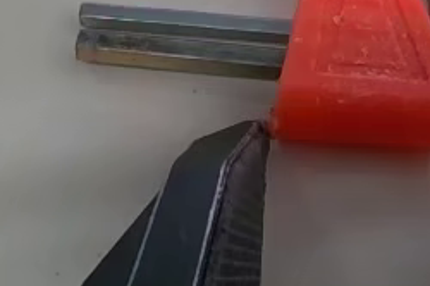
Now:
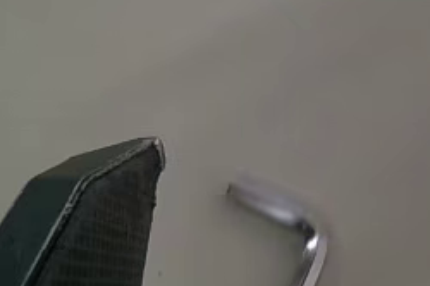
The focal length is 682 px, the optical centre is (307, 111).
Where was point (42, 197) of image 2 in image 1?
on the gripper
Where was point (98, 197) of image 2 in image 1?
on the gripper
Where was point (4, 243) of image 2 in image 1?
on the gripper
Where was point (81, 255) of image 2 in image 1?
on the gripper
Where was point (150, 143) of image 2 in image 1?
on the gripper
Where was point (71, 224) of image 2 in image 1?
on the gripper
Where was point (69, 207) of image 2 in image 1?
on the gripper
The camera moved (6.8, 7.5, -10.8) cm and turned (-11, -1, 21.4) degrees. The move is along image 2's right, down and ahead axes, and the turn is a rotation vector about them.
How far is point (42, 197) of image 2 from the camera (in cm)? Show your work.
Match in image 1: it moves with the camera, so can't triangulate
Depth ≈ 7.3 cm
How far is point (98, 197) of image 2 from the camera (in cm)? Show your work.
Match in image 1: it moves with the camera, so can't triangulate
Depth ≈ 7.7 cm
